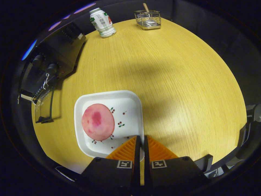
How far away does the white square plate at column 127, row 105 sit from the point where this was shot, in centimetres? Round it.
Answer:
17 cm
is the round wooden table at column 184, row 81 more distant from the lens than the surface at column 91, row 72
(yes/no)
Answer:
no
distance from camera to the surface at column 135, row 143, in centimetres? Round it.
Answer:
12 cm
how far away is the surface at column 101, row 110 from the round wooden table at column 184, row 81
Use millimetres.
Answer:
179 mm
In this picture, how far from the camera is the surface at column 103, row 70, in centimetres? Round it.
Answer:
21 cm
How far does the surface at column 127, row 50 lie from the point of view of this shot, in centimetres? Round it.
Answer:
21 cm
